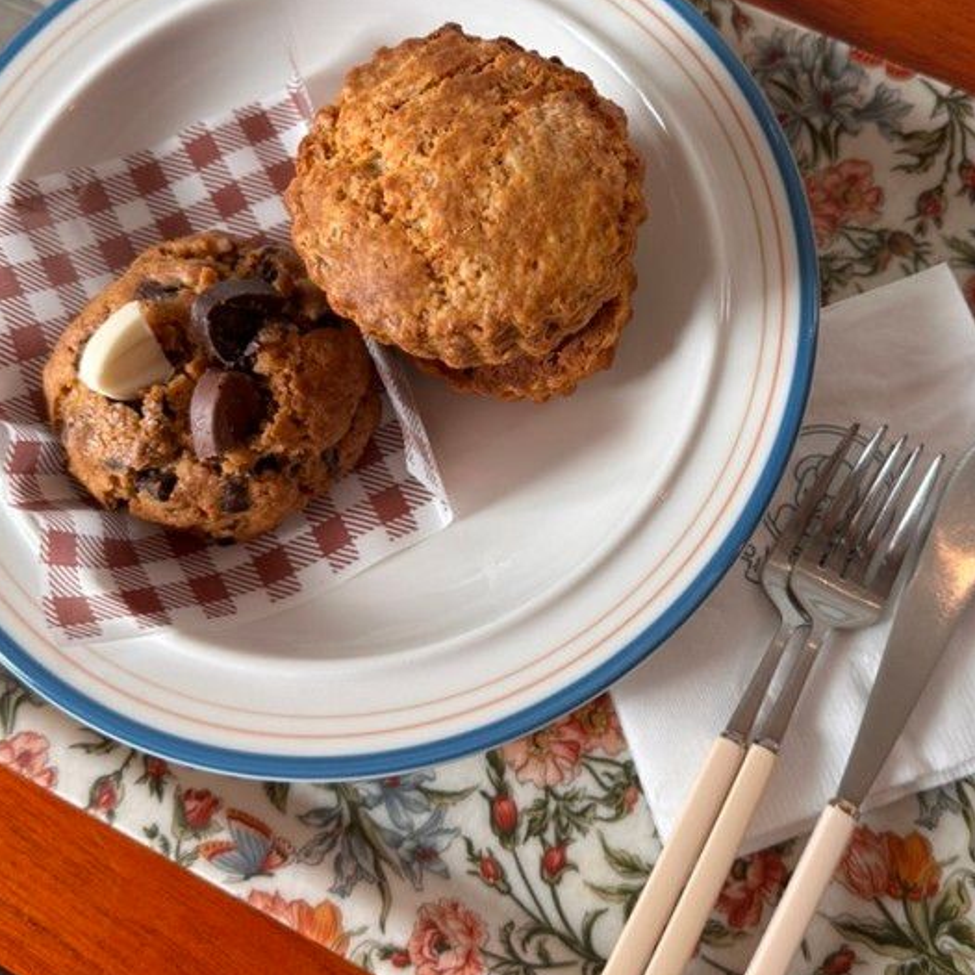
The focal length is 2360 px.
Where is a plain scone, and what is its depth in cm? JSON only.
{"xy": [475, 210], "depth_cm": 53.4}
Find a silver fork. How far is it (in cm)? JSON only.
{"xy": [753, 753], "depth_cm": 53.3}
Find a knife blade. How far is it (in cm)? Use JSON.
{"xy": [949, 579], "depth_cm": 55.6}
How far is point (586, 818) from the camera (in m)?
0.56
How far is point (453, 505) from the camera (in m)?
0.57
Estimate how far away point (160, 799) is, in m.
0.56
